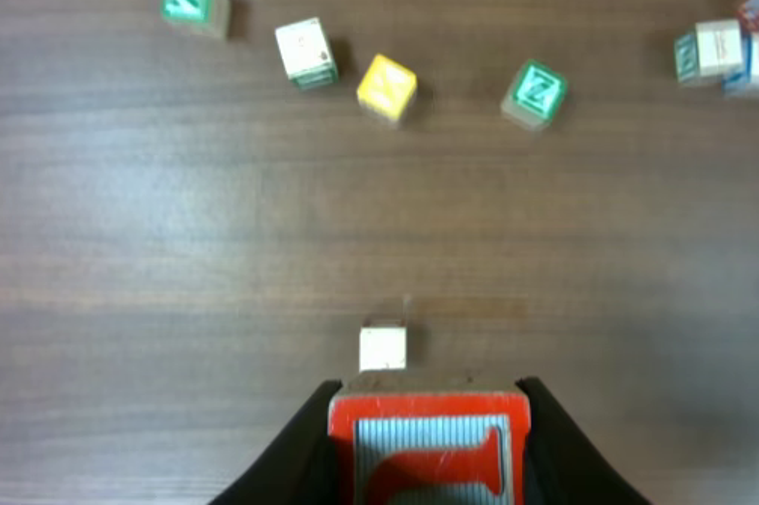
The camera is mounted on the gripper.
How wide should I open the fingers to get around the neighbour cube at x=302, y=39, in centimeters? 3.1
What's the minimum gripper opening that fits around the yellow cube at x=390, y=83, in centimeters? 3.2
